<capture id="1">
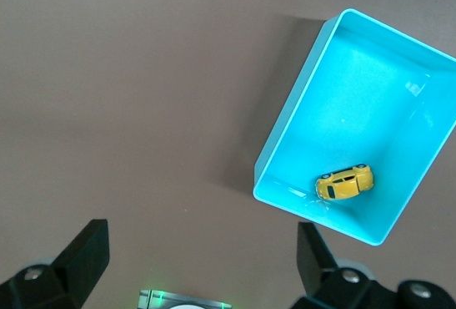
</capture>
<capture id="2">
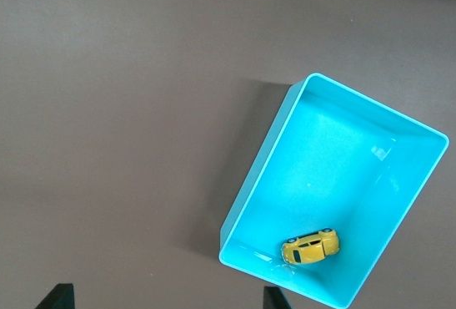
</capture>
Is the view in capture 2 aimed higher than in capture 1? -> yes
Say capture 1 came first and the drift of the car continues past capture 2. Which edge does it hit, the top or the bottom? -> the bottom
